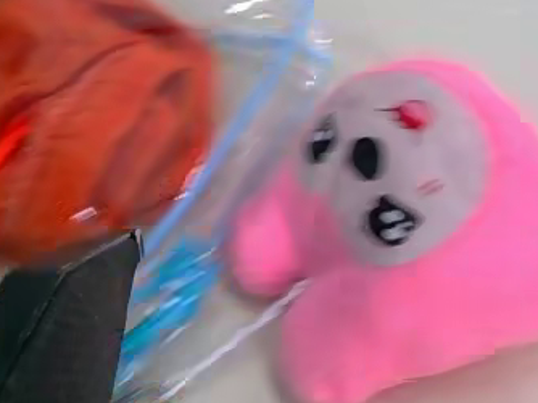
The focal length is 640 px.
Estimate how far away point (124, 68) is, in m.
0.226
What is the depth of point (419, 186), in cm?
15.6
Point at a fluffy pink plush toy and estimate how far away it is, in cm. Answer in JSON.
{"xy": [427, 211], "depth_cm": 15.4}
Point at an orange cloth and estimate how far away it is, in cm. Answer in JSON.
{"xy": [15, 112], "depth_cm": 21.4}
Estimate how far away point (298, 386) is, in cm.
16.4
